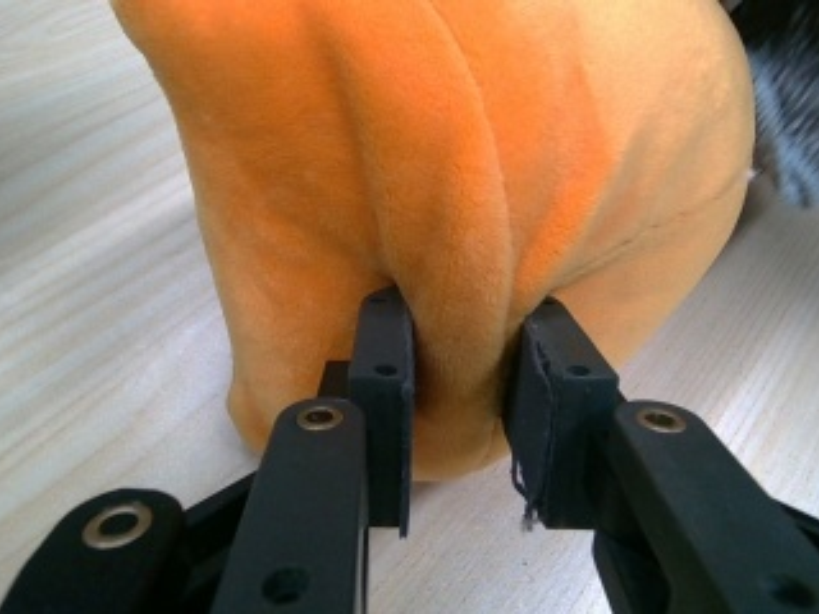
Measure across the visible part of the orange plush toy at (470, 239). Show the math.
Physical size ~ 10.2 cm
Endpoints: (206, 239), (725, 239)
Size in the image = 725 - 206 = 519 px
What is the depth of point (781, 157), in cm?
17.5
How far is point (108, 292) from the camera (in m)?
0.164
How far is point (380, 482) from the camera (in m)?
0.078
